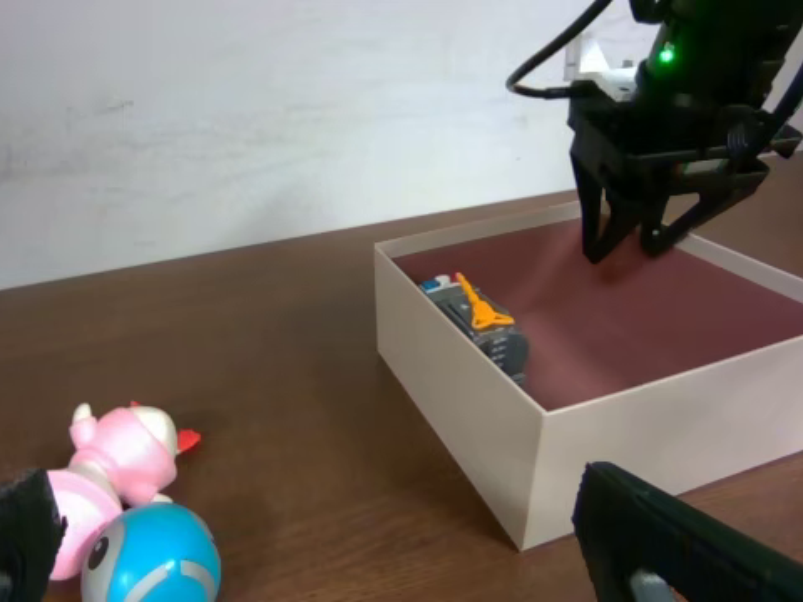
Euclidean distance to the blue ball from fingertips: 160 millimeters
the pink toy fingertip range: 239 millimeters
